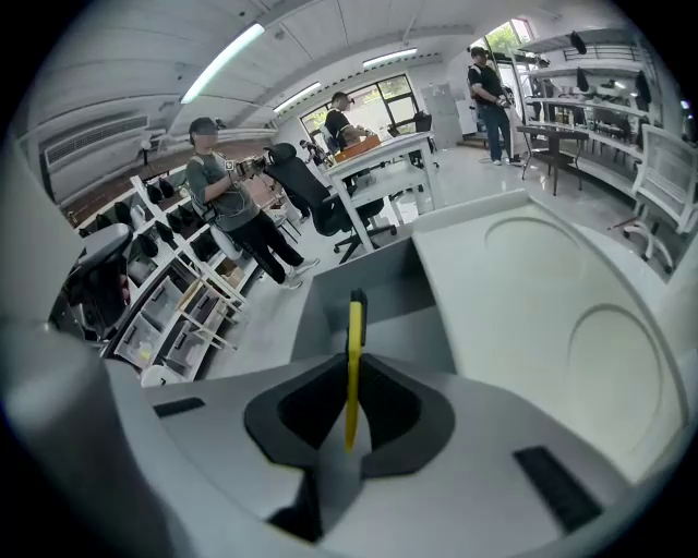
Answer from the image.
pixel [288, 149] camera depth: 1056 mm
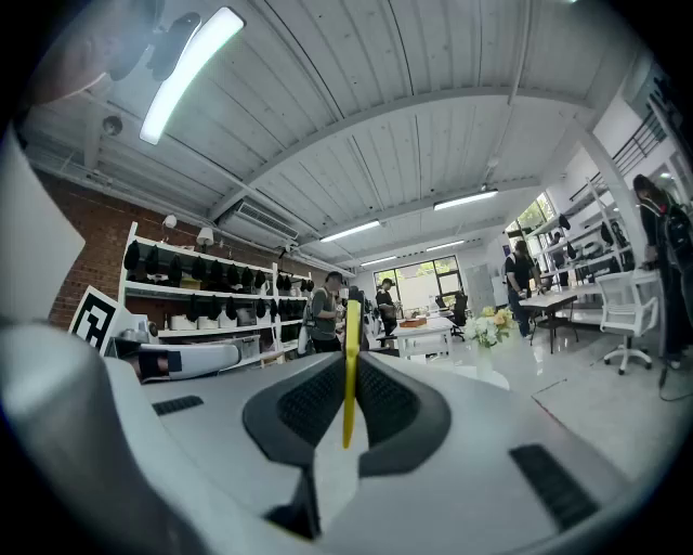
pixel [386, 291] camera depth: 3161 mm
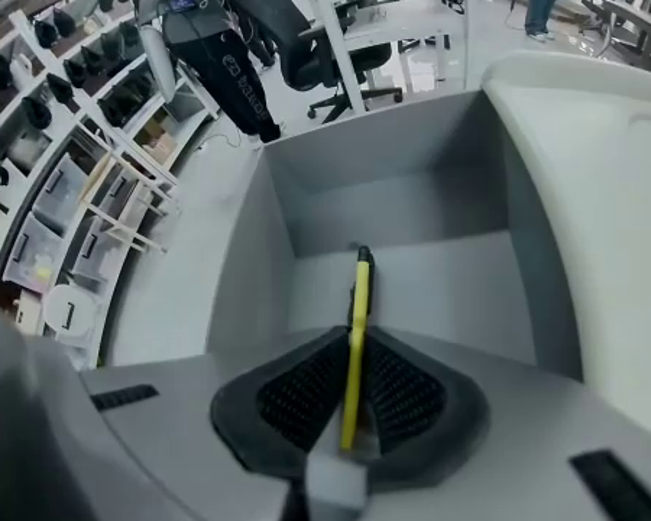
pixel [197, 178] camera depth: 1586 mm
